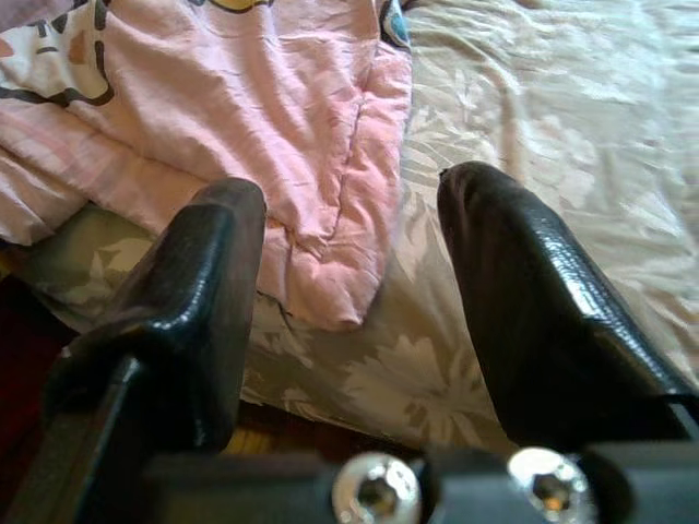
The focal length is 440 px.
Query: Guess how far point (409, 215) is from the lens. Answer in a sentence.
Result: The z-distance from the camera to point (409, 215) is 334 mm.
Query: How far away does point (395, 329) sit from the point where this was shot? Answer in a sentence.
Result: Point (395, 329) lies at roughly 321 mm from the camera.
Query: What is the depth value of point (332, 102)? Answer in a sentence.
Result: Looking through the camera, point (332, 102) is about 364 mm away.
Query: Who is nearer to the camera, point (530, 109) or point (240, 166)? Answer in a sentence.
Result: Between point (530, 109) and point (240, 166), the one closer to the camera is point (240, 166).
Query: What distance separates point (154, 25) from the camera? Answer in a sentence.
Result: The camera sees point (154, 25) at a depth of 340 mm.
